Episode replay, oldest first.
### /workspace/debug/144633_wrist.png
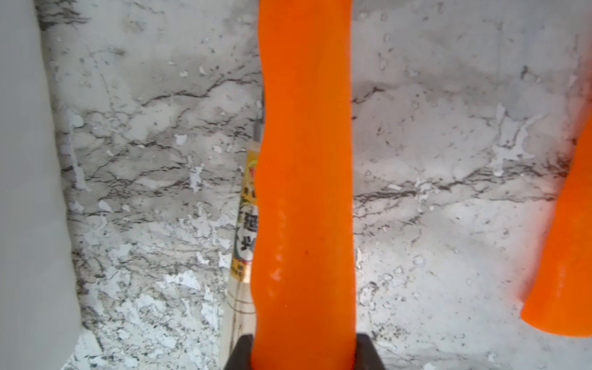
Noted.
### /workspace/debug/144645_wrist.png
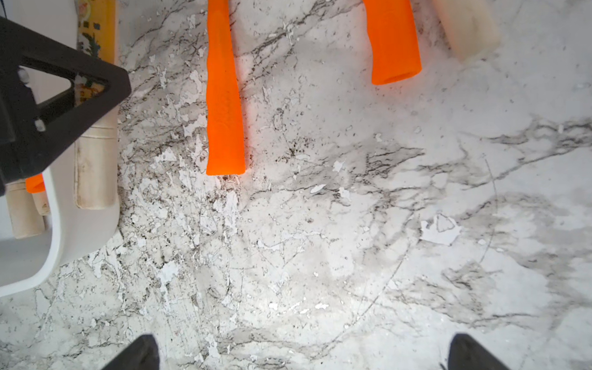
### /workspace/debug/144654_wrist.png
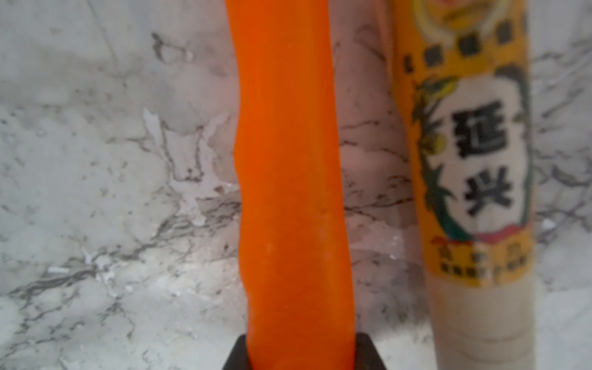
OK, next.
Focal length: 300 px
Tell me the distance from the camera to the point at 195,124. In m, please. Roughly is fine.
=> 0.07 meters.
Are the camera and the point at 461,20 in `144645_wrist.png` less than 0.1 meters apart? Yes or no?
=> No.
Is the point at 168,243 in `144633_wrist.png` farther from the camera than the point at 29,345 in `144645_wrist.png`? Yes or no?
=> No.
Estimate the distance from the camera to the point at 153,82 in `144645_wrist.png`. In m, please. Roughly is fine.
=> 0.27 meters.
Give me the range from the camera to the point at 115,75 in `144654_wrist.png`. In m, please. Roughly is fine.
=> 0.07 meters.
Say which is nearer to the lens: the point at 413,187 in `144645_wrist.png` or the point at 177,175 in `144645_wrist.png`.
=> The point at 413,187 in `144645_wrist.png`.
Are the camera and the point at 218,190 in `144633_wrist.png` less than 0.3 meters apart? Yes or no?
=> Yes.
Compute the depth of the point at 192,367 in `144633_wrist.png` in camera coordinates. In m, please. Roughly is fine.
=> 0.21 meters.
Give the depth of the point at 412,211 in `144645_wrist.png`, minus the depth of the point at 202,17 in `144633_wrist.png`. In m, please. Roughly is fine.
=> 0.07 meters.
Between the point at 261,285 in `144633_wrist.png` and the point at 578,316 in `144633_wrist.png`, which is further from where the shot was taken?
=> The point at 578,316 in `144633_wrist.png`.
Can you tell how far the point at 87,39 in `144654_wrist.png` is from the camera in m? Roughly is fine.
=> 0.07 meters.
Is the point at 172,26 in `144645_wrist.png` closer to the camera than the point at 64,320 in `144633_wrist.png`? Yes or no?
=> No.
